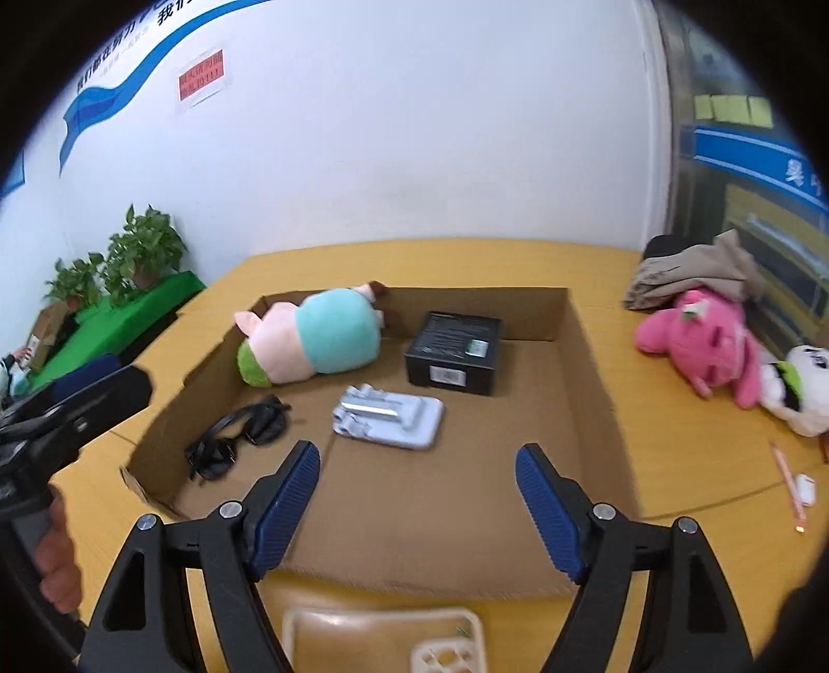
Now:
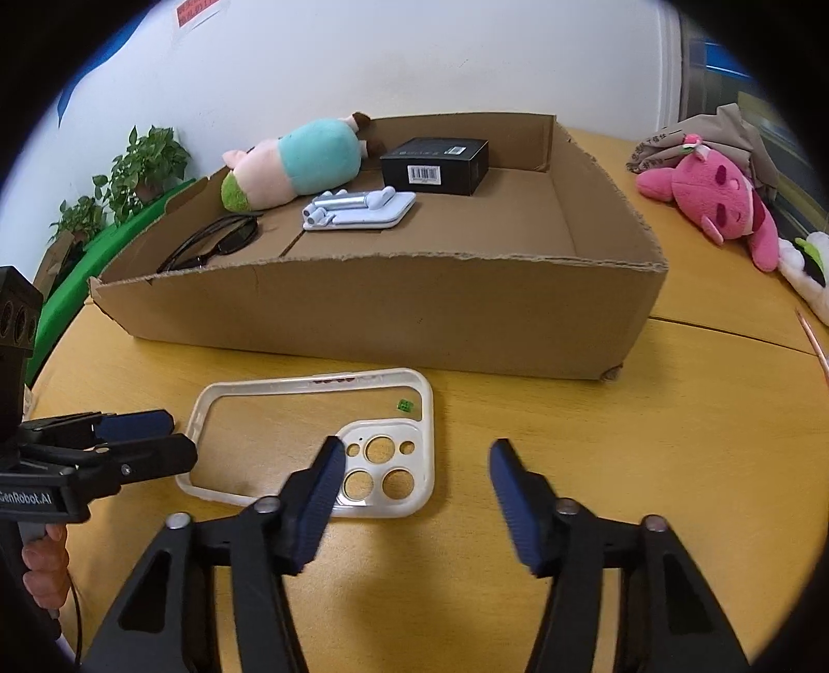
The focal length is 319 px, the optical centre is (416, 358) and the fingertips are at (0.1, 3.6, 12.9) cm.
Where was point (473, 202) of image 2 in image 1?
[493, 406]
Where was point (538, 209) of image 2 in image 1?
[551, 411]
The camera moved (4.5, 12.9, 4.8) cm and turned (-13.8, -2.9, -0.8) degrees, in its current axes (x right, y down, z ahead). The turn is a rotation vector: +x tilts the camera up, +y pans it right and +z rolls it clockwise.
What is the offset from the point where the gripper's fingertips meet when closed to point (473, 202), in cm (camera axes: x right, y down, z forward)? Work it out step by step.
Same point in image 1: (493, 406)
Lens distortion: too large to triangulate
Depth ≈ 29.2 cm
Right of the camera ≈ 5.7 cm
Down from the camera ≈ -15.8 cm
Offset = (right, down, depth) - fingertips = (5.7, -15.8, 29.2) - (0.1, 3.6, 12.9) = (5.6, -19.4, 16.3) cm
If I closed now, would that point be between the fingertips? no
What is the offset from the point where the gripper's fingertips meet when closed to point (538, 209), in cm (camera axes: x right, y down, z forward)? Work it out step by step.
Same point in image 1: (551, 411)
Lens distortion: too large to triangulate
Depth ≈ 27.6 cm
Right of the camera ≈ 12.0 cm
Down from the camera ≈ -14.7 cm
Offset = (right, down, depth) - fingertips = (12.0, -14.7, 27.6) - (0.1, 3.6, 12.9) = (11.9, -18.3, 14.7) cm
If I closed now, would that point be between the fingertips? no
